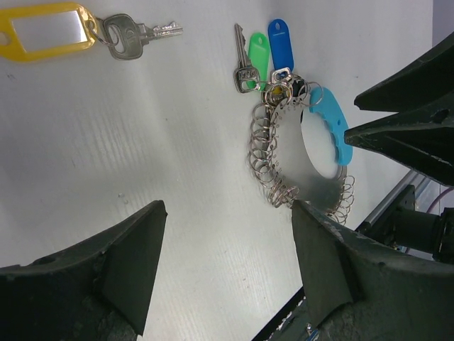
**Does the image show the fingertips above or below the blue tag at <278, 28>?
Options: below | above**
below

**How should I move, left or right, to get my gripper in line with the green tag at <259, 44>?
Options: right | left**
right

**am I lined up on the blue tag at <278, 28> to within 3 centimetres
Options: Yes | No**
No

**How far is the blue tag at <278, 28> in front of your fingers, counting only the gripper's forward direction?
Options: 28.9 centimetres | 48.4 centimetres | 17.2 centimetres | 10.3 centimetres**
17.2 centimetres

